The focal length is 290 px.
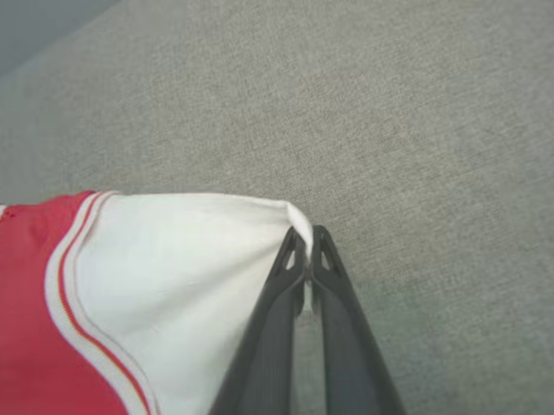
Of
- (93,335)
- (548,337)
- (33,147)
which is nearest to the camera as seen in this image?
(548,337)

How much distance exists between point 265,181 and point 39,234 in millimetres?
142

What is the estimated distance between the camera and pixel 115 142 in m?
0.191

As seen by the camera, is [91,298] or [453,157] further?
[91,298]

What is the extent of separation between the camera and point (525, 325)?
110 mm

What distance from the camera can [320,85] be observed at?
6.32 inches

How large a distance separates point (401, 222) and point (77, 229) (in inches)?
7.01

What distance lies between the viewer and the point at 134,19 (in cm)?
22.8

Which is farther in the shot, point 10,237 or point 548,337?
point 10,237

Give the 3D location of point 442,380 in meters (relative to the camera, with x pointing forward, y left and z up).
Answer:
(0.114, -0.071, -0.074)

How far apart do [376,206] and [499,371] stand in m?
0.087

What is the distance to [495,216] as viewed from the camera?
0.122 metres

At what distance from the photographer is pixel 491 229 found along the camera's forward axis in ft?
0.398

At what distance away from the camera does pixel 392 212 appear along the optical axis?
0.133 meters

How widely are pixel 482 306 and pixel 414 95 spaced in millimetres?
108

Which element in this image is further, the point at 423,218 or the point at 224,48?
the point at 224,48

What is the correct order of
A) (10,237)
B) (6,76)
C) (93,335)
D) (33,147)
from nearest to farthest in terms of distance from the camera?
(93,335) → (10,237) → (33,147) → (6,76)

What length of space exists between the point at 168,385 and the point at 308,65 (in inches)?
7.35

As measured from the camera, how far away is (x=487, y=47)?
0.143 metres

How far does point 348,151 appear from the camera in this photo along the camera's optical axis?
0.480 feet

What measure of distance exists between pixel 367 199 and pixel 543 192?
80 millimetres

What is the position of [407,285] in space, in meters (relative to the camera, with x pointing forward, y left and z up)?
(0.125, -0.060, -0.036)

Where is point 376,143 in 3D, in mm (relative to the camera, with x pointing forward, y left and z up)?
(143, -52, 33)
